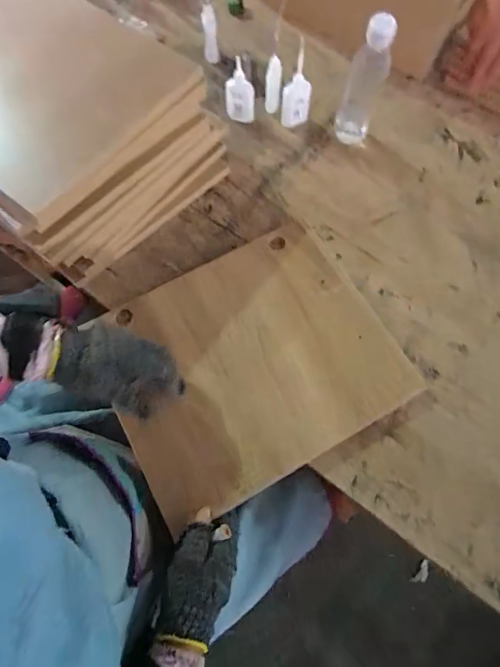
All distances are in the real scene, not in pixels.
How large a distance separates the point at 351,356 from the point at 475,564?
0.269 metres

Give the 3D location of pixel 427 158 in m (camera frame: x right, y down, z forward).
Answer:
(0.287, -0.283, 0.633)

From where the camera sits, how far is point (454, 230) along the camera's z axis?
1.940 ft

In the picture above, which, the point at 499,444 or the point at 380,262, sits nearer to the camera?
the point at 499,444

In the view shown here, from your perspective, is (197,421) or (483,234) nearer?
(197,421)

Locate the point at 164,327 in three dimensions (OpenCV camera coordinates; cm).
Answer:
(-11.9, -0.8, 54.2)

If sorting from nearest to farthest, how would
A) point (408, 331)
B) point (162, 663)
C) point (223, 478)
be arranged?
point (162, 663) → point (223, 478) → point (408, 331)

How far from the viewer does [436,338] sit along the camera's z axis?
1.746 feet

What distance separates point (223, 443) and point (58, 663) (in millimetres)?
282

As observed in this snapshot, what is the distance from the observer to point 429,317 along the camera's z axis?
54.8cm

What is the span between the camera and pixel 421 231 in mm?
592

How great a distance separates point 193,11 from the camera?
0.780m

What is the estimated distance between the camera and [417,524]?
18.10 inches

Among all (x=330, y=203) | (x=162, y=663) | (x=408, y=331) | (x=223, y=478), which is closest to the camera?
(x=162, y=663)

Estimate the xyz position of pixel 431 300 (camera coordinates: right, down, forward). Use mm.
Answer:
(258, -47, 556)

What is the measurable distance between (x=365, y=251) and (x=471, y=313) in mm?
172

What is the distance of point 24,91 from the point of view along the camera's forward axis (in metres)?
0.534

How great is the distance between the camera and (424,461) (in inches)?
18.98

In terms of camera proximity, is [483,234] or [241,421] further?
[483,234]

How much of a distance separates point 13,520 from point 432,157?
28.08 inches

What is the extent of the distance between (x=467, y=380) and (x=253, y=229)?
0.368 metres

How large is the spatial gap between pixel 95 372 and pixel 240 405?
0.179m

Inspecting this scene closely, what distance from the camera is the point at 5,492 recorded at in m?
0.254
